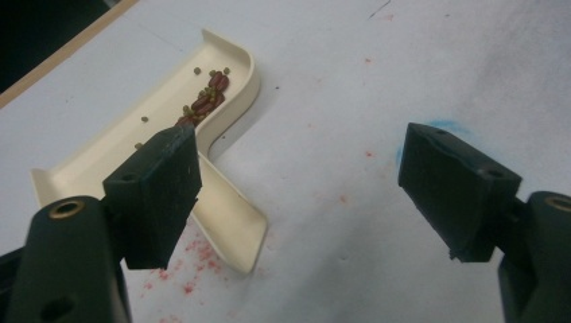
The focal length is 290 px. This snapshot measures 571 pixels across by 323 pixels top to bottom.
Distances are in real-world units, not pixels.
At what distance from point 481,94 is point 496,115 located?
0.57 inches

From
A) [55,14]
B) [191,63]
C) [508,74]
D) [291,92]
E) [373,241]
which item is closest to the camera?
[373,241]

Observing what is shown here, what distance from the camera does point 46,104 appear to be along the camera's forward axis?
29.4 cm

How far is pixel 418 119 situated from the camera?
0.159m

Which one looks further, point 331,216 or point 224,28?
point 224,28

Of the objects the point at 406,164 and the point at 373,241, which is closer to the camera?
the point at 406,164

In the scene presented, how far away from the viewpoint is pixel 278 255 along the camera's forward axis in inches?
5.70

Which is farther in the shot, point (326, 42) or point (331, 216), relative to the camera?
point (326, 42)

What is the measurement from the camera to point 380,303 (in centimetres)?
12.1

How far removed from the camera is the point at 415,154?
97mm

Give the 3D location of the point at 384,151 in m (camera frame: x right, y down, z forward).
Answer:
(0.054, -0.005, 0.156)

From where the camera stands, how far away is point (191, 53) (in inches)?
10.04

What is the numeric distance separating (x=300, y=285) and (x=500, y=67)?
15.8 cm

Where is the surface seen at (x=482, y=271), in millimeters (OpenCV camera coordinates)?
(80, 45, 117)

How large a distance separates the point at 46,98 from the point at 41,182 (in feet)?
0.440

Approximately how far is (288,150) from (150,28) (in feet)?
0.788

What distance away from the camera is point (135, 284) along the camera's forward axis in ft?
0.525

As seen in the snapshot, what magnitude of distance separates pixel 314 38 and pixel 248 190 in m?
0.128

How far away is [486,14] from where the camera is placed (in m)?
0.182

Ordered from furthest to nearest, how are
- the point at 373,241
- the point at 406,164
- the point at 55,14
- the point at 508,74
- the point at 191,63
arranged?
the point at 55,14 → the point at 191,63 → the point at 508,74 → the point at 373,241 → the point at 406,164

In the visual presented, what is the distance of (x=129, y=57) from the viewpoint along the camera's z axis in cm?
29.1

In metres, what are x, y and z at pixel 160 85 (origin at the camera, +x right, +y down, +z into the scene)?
(-0.104, -0.064, 0.246)

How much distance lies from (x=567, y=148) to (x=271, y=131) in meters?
0.147
